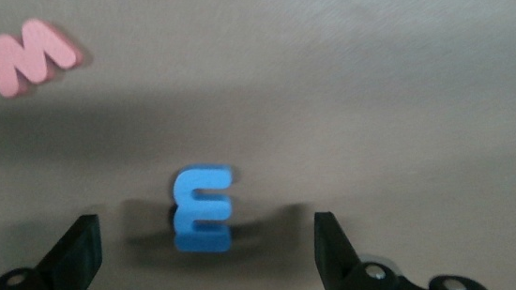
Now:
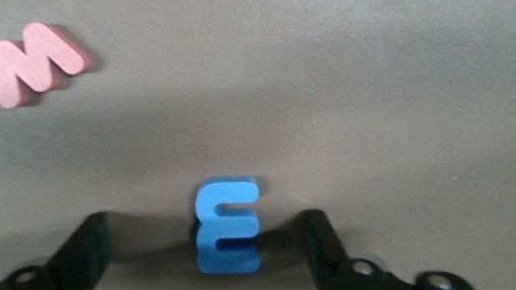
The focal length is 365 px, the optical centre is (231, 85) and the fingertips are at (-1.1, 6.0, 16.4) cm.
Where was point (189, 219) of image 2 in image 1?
[168, 201]
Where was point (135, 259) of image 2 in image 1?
[119, 237]
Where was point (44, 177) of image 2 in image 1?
[38, 162]
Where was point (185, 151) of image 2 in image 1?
[166, 141]
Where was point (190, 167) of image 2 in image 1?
[171, 155]
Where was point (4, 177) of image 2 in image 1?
[2, 161]
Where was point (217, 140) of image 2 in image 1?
[195, 132]
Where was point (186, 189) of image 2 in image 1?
[167, 174]
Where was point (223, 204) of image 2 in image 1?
[199, 189]
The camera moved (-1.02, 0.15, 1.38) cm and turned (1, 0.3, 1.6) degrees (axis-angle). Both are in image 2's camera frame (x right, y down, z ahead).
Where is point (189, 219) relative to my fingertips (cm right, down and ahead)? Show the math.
Same point in image 1: (168, 201)
Lens distortion: small
Without the rotation = (168, 201) rotated by (-1, -0.3, -1.6) degrees = (169, 210)
Parallax in x = 169 − 189 = -20 px
Pixels from centre = 169 − 231 = -62 px
Depth = (focal length × move right − pixels from centre × move ahead) ÷ parallax = (365 × (-1.02) − (-62) × 1.38) ÷ (-20) = (-372.3 − (-85.56)) ÷ (-20) = -286.74 ÷ (-20) = 14.3 cm
Right of the camera = (x − centre x) × depth ÷ focal length = (189 − 231) × 14.3 ÷ 365 = -1.6 cm
Down from the camera = (y − centre y) × depth ÷ focal length = (219 − 85) × 14.3 ÷ 365 = 5.2 cm
From the fingertips = (right, down, depth) − fingertips = (-1.6, 5.2, 14.3) − (-1.1, 6.0, 16.4) = (-0.5, -0.8, -2.1) cm
Between the fingers? yes
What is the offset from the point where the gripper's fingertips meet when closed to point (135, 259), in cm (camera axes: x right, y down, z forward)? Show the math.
Same point in image 1: (119, 237)
Lens distortion: small
Without the rotation = (119, 237) rotated by (-1, -0.3, -1.6) degrees = (120, 248)
Parallax in x = 120 − 135 = -15 px
Pixels from centre = 120 − 231 = -111 px
Depth = (focal length × move right − pixels from centre × move ahead) ÷ parallax = (365 × (-1.02) − (-111) × 1.38) ÷ (-15) = (-372.3 − (-153.18)) ÷ (-15) = -219.12 ÷ (-15) = 14.6 cm
Right of the camera = (x − centre x) × depth ÷ focal length = (135 − 231) × 14.6 ÷ 365 = -3.8 cm
Down from the camera = (y − centre y) × depth ÷ focal length = (259 − 85) × 14.6 ÷ 365 = 7.0 cm
From the fingertips = (right, down, depth) − fingertips = (-3.8, 7.0, 14.6) − (-1.1, 6.0, 16.4) = (-2.7, 1.0, -1.8) cm
Between the fingers? maybe
